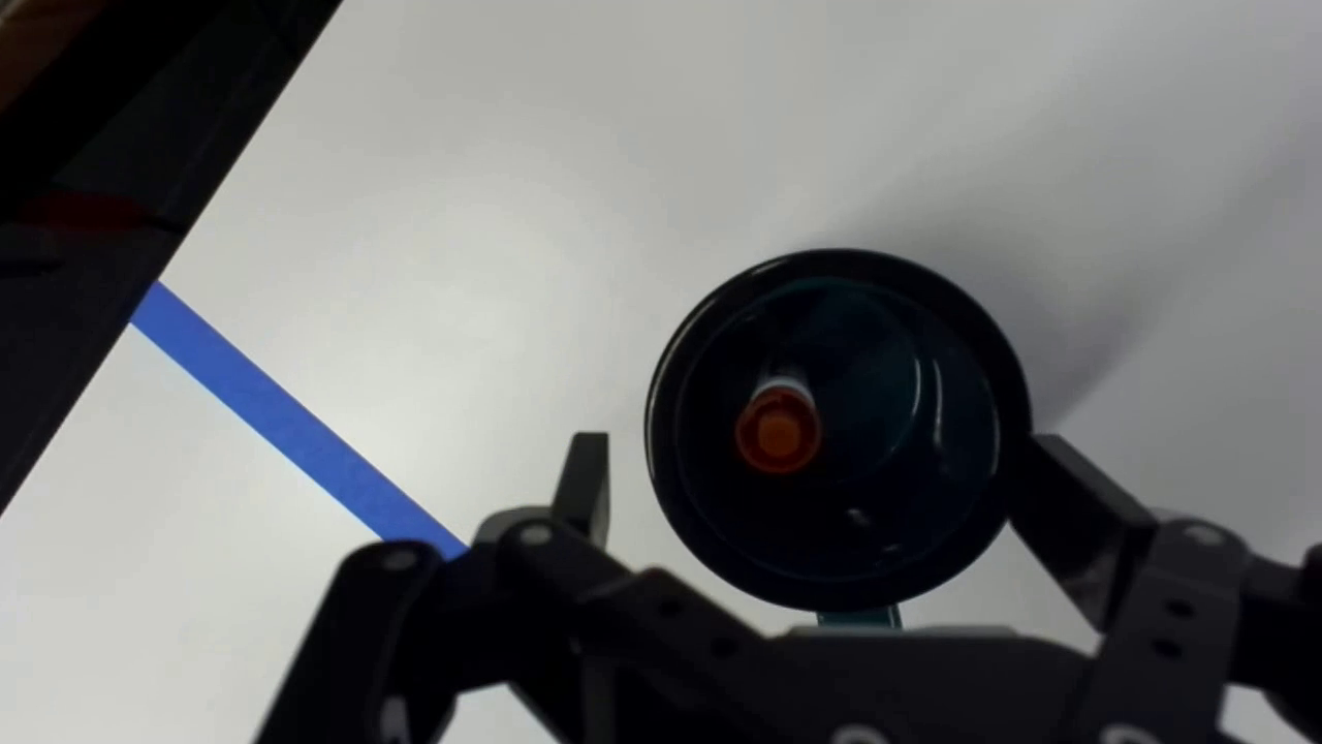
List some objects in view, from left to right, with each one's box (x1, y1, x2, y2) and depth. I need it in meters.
1. blue tape strip: [131, 282, 466, 559]; 0.324 m
2. orange marker: [735, 375, 821, 474]; 0.170 m

